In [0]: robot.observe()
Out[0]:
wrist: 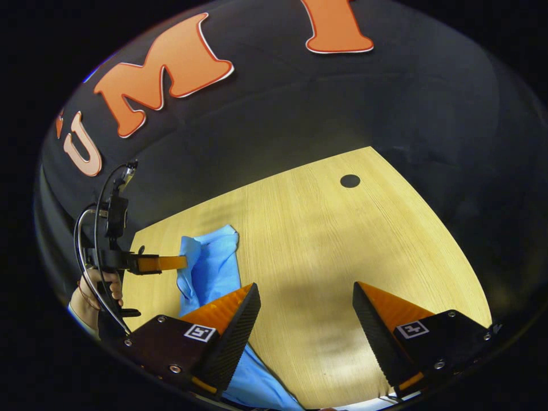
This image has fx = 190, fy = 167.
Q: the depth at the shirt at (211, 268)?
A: ~407 mm
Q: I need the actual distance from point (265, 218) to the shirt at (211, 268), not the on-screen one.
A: ~200 mm
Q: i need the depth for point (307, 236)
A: ~383 mm
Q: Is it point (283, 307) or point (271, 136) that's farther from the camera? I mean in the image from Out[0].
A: Point (271, 136)
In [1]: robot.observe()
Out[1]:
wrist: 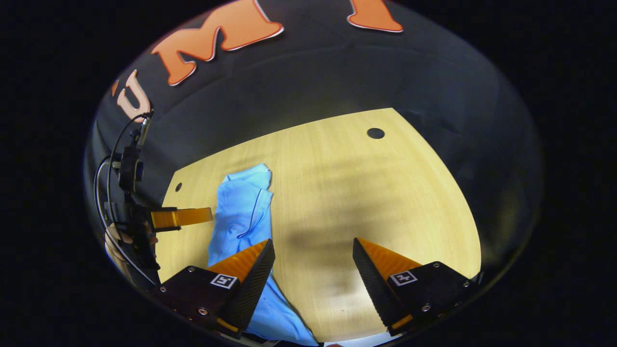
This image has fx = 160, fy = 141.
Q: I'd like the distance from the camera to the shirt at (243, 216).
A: ~334 mm
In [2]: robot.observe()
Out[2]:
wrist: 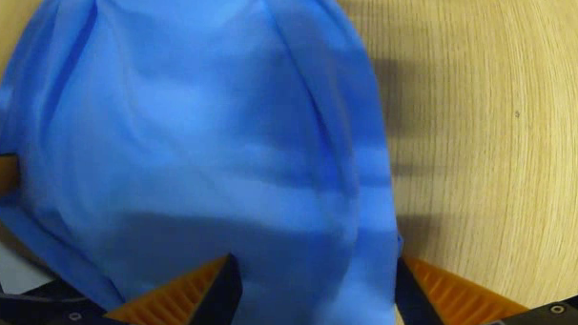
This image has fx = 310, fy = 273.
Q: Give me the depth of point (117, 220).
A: ~139 mm
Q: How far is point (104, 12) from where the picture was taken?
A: ~138 mm
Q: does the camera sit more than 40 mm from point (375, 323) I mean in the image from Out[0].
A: Yes
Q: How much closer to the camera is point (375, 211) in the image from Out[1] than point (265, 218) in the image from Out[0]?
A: 184 mm
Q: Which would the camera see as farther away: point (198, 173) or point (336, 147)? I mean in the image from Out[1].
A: Point (198, 173)
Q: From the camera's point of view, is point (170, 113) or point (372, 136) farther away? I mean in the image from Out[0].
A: Point (372, 136)
